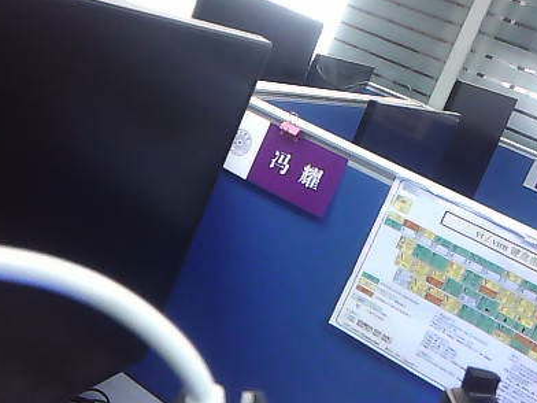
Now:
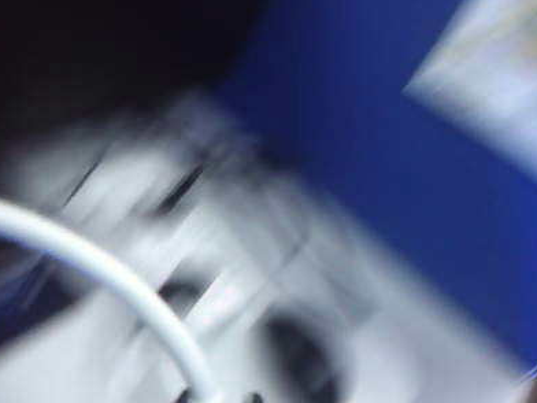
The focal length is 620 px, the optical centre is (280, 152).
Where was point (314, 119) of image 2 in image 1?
[251, 358]
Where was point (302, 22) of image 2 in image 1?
[231, 267]
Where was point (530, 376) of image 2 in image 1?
out of view
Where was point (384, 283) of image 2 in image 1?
out of view
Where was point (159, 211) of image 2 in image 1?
out of view
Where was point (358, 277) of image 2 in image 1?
out of view
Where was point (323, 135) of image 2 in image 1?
[262, 372]
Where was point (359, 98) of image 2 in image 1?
[290, 333]
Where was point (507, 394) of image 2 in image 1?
out of view
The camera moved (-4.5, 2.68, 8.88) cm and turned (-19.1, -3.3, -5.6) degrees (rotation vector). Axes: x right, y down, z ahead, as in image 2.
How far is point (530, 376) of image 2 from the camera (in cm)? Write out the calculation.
Same point in image 1: out of view, so can't triangulate
Estimated depth ≈ 74.9 cm
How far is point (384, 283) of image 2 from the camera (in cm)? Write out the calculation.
Same point in image 1: out of view, so can't triangulate
Estimated depth ≈ 76.8 cm
